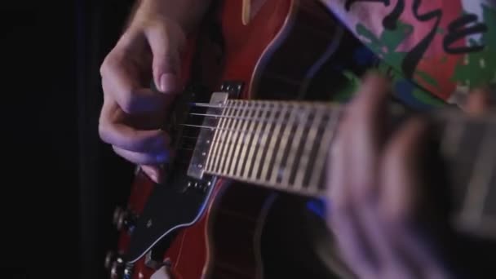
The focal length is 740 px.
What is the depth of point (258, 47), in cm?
63.0
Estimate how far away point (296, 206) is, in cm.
59.8
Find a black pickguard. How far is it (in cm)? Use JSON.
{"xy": [168, 211], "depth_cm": 65.5}
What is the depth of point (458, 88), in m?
0.55
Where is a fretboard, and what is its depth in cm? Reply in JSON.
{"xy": [273, 143], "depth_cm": 50.5}
